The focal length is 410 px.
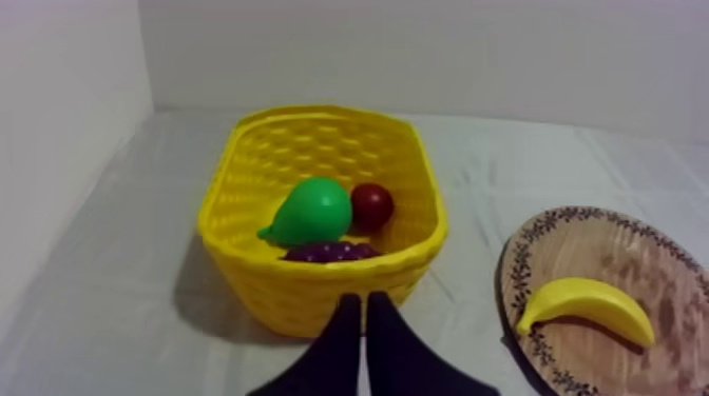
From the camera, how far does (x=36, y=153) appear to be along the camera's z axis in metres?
0.352

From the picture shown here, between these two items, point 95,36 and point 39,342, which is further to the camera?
point 95,36

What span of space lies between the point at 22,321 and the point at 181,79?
0.480 metres

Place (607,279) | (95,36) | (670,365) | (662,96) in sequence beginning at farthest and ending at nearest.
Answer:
(662,96)
(95,36)
(607,279)
(670,365)

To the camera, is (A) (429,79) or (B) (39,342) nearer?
(B) (39,342)

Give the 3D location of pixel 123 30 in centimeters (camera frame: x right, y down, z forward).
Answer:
(-36.2, -27.1, 52.6)

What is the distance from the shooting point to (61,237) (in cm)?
39.2

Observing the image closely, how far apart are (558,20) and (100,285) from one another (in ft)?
2.446

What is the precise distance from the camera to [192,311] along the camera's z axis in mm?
334

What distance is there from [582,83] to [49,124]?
2.688 feet

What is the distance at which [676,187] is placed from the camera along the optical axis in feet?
1.697

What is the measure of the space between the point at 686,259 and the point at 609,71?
393 millimetres

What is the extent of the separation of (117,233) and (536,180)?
533mm

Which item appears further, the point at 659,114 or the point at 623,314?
the point at 659,114

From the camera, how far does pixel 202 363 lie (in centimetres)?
29.3

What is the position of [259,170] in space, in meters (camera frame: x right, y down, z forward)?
(-0.099, -0.033, 0.418)

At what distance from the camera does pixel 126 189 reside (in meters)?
0.475

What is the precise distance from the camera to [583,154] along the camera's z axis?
584 mm

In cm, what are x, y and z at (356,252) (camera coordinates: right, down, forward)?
(0.2, 4.1, 33.3)

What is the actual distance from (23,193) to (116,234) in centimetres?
12.2

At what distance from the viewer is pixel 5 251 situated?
298mm

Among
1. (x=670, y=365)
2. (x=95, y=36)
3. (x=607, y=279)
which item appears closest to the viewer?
(x=670, y=365)

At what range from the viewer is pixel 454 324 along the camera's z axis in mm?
341
